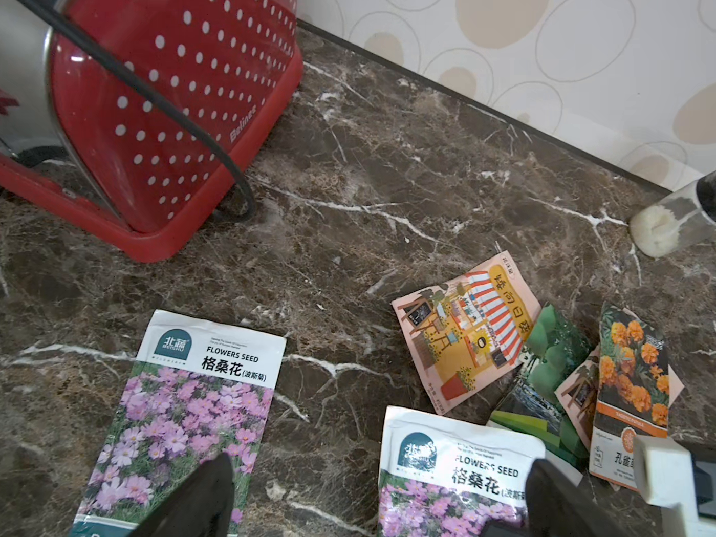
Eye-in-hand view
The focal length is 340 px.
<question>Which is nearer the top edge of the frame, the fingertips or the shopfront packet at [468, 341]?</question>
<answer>the shopfront packet at [468, 341]</answer>
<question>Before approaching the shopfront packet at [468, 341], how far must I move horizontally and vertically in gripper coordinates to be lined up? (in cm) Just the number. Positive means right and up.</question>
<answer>(10, -12)</answer>
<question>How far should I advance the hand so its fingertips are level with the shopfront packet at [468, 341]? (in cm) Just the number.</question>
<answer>23</answer>
